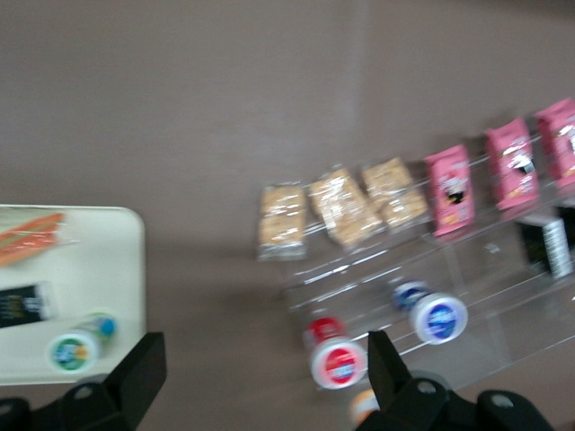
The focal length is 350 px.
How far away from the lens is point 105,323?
498 millimetres

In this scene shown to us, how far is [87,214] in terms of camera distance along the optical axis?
50.8cm

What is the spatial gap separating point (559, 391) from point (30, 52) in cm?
102.4

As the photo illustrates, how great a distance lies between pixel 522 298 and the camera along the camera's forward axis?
597 mm

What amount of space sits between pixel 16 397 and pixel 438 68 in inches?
32.58

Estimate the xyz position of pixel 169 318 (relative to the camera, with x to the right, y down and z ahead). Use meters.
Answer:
(-0.190, 0.159, 0.536)

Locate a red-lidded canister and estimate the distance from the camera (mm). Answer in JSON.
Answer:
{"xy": [339, 363], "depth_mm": 388}

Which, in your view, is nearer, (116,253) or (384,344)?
(384,344)

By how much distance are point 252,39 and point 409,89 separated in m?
0.254

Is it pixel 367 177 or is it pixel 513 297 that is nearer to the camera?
pixel 367 177

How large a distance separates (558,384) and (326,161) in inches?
22.94

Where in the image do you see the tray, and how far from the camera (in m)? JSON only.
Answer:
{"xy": [99, 251], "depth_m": 0.515}

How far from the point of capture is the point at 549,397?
0.619 metres

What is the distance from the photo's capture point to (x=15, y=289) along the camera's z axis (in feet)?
1.585

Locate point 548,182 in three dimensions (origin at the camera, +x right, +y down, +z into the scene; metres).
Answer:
(0.423, -0.055, 0.564)

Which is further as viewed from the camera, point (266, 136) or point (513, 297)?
point (513, 297)

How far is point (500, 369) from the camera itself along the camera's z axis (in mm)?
601

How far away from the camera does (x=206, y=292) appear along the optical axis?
1.768 ft

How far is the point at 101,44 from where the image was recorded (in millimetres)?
495

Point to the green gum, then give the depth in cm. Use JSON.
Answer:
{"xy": [76, 350], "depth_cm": 44.1}
